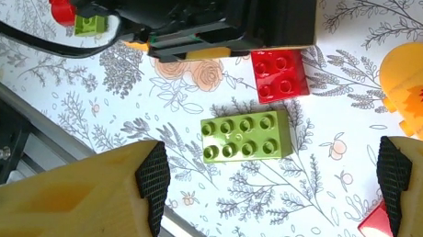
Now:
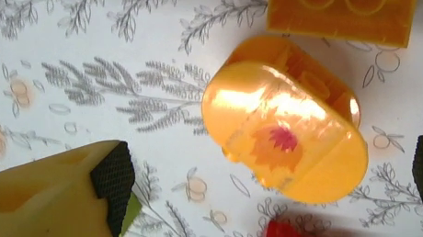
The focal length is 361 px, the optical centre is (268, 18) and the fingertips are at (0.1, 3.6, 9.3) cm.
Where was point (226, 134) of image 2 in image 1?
[391, 85]
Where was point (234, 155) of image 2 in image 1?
[391, 102]
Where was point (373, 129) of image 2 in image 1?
out of view
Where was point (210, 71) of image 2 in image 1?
[377, 64]
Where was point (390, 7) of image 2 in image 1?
out of view
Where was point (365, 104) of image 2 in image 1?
out of view
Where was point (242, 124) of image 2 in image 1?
[404, 81]
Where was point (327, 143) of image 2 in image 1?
out of view
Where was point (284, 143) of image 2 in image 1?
out of view
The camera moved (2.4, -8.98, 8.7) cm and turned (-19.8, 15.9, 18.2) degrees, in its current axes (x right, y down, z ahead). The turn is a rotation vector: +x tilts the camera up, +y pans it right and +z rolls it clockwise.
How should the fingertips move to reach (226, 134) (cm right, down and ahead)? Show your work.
Match in image 1: (391, 85)
Lens distortion: small
Without the rotation = (391, 85) rotated by (19.8, -15.9, -18.2) degrees = (282, -65)
Disparity in y = -65 - 134 = -199 px
Pixels from centre = -65 - 18 = -83 px
Depth = (focal length * move down - pixels from centre * move ahead) / disparity = (361 * (-8.98) - (-83) * 8.7) / (-199) = (-3241.78 - (-722.1)) / (-199) = -2519.68 / (-199) = 12.7 cm
Right of the camera = (x - centre x) * depth / focal length = (226 - 268) * 12.7 / 361 = -1.5 cm
Down from the camera = (y - centre y) * depth / focal length = (134 - 18) * 12.7 / 361 = 4.1 cm
From the fingertips = (right, down, depth) - fingertips = (-1.5, 4.1, 12.7) - (0.1, 3.6, 9.3) = (-1.6, 0.5, 3.4) cm
Is that point where the fingertips would close? no
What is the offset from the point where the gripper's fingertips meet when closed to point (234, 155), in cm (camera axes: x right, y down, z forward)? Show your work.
Match in image 1: (391, 102)
Lens distortion: small
Without the rotation = (391, 102) rotated by (19.8, -15.9, -18.2) degrees = (286, -49)
Disparity in y = -49 - 155 = -204 px
Pixels from centre = -49 - 18 = -67 px
Depth = (focal length * move down - pixels from centre * move ahead) / disparity = (361 * (-8.98) - (-67) * 8.7) / (-204) = (-3241.78 - (-582.9)) / (-204) = -2658.88 / (-204) = 13.0 cm
Right of the camera = (x - centre x) * depth / focal length = (234 - 268) * 13.0 / 361 = -1.2 cm
Down from the camera = (y - centre y) * depth / focal length = (155 - 18) * 13.0 / 361 = 4.9 cm
From the fingertips = (right, down, depth) - fingertips = (-1.2, 4.9, 13.0) - (0.1, 3.6, 9.3) = (-1.3, 1.3, 3.7) cm
Is that point where the fingertips would close? no
